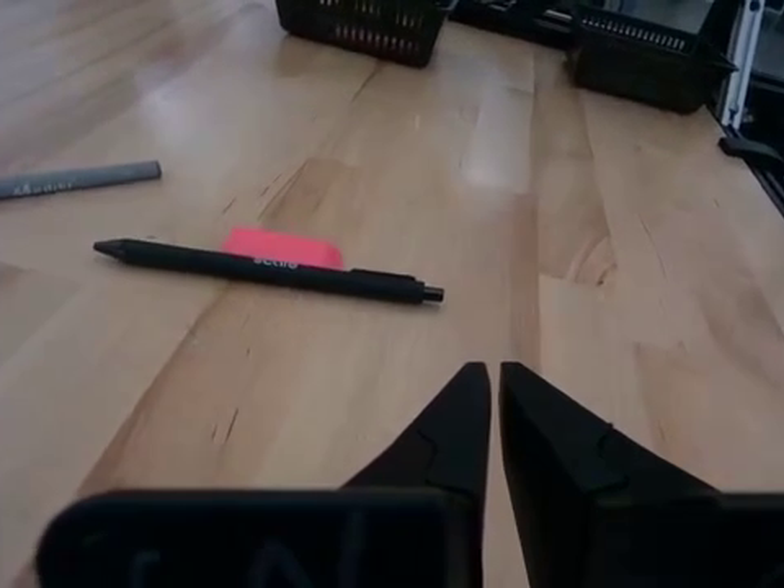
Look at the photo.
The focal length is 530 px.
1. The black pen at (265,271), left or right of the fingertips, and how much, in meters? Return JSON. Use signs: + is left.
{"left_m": 0.090}
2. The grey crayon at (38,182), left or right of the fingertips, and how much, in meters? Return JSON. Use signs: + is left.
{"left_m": 0.200}
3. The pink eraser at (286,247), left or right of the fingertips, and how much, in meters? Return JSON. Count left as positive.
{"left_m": 0.085}
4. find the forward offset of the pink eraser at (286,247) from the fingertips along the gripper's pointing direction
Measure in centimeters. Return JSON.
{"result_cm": 13.6}
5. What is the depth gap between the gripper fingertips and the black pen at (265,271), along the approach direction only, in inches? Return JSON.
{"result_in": 4.7}
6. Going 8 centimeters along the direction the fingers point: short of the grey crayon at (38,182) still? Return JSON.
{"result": true}
